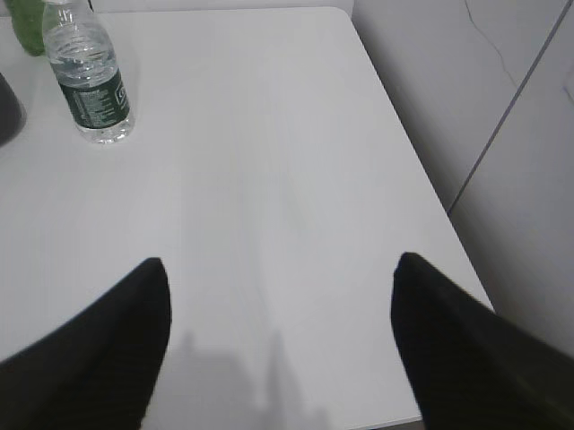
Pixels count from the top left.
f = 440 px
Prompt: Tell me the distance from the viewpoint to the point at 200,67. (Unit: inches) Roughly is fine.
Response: About 22 in from the camera.

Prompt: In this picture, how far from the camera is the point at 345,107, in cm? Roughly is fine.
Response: Approximately 52 cm.

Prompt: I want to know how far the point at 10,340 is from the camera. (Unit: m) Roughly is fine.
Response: Its depth is about 0.34 m.

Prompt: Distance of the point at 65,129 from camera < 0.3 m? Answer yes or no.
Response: No

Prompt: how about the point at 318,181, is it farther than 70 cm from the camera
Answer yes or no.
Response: No

